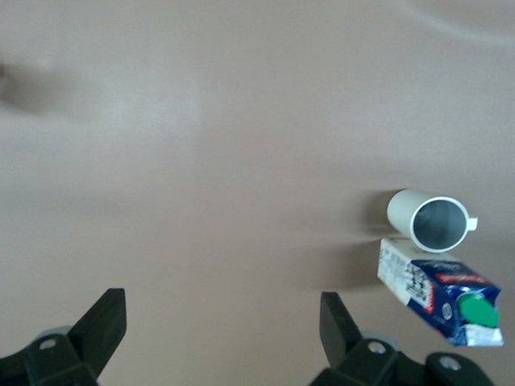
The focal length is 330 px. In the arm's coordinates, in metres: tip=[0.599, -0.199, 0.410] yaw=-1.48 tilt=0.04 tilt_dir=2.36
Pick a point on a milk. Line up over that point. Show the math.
Milk: pixel (442, 294)
Going straight down, the gripper lands at: (245, 193)
Gap right in the image ~ 0.245 m
Gap up in the image ~ -0.102 m
Image right, in the arm's axes = (cos(yaw), sin(yaw)) = (cos(-1.48), sin(-1.48)) = (0.091, -0.996)
Image up, in the arm's axes = (-sin(yaw), cos(yaw)) = (0.996, 0.091)
Move = gap right * image right + gap up * image up = 0.245 * (0.091, -0.996) + (-0.102) * (0.996, 0.091) = (-0.079, -0.253) m
New position = tip + move = (0.599, -0.199) + (-0.079, -0.253) = (0.520, -0.452) m
Distance to move = sqrt((-0.079)**2 + (-0.253)**2) = 0.265 m
Lined up to begin with (within 0.02 m)? 0.265 >= 0.02, so no
